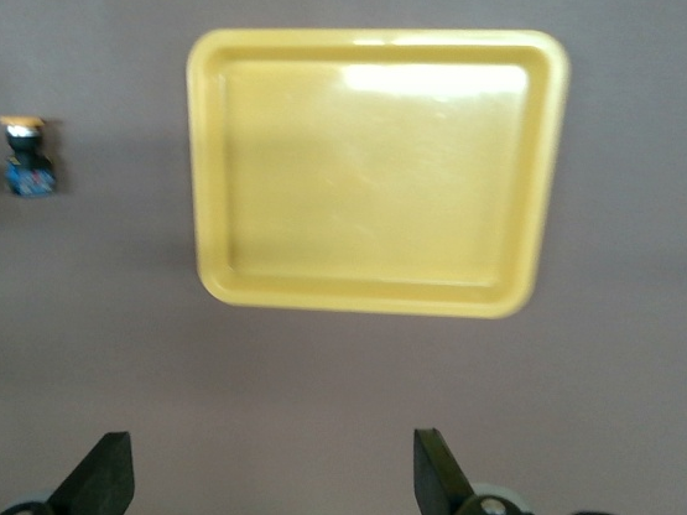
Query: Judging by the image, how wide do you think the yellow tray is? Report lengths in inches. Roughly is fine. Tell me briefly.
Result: Maybe 13 inches.
